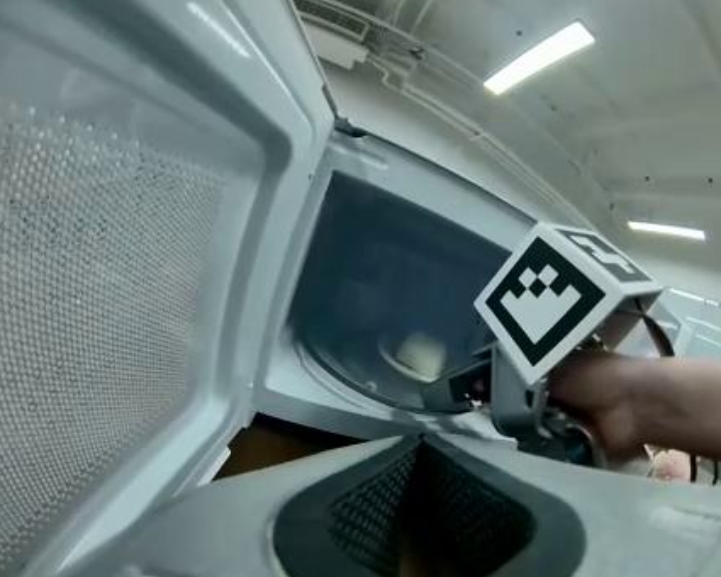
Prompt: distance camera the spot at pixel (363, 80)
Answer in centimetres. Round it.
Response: 296 cm.

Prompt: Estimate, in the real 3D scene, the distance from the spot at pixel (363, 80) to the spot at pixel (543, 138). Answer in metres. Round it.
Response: 2.57 m.

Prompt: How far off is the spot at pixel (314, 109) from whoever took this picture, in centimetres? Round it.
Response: 12 cm.

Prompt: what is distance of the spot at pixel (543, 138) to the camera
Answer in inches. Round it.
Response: 108 in.

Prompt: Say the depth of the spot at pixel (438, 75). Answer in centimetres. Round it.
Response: 263 cm.

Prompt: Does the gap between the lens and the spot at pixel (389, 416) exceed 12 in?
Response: Nope.

